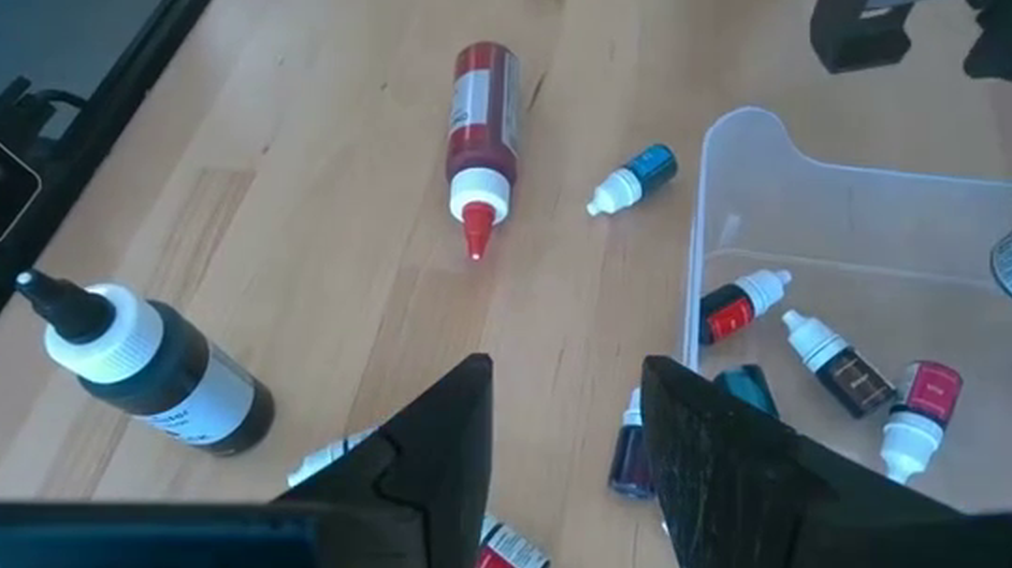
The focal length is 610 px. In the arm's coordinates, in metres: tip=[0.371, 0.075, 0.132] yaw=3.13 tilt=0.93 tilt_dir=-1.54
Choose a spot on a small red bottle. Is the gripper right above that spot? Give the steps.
Small red bottle: pixel (483, 131)
Where the gripper would land: (560, 550)
Gap right in the picture ≈ -0.028 m
Gap up in the picture ≈ 0.176 m
Picture right, in the arm's axes = (cos(yaw), sin(yaw)) = (cos(3.13), sin(3.13)) = (-1.000, 0.012)
Picture up, in the arm's axes = (-sin(yaw), cos(yaw)) = (-0.012, -1.000)
Move = gap right × picture right + gap up × picture up = -0.028 × (-1.000, 0.012) + 0.176 × (-0.012, -1.000) = (0.026, -0.176) m
Goal = tip + move = (0.371, 0.075) + (0.026, -0.176) = (0.397, -0.101) m
Distance to move = √(0.026² + (-0.176)²) = 0.178 m
Lined up (within 0.02 m)? 0.178 ≥ 0.02, so no
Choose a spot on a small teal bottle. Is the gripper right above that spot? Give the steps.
Small teal bottle: pixel (650, 169)
Where the gripper would land: (560, 550)
Gap right in the picture ≈ 0.049 m
Gap up in the picture ≈ 0.165 m
Picture right, in the arm's axes = (cos(yaw), sin(yaw)) = (cos(3.13), sin(3.13)) = (-1.000, 0.012)
Picture up, in the arm's axes = (-sin(yaw), cos(yaw)) = (-0.012, -1.000)
Move = gap right × picture right + gap up × picture up = 0.049 × (-1.000, 0.012) + 0.165 × (-0.012, -1.000) = (-0.051, -0.164) m
Goal = tip + move = (0.371, 0.075) + (-0.051, -0.164) = (0.320, -0.089) m
Distance to move = √((-0.051)² + (-0.164)²) = 0.172 m
Lined up (within 0.02 m)? 0.172 ≥ 0.02, so no
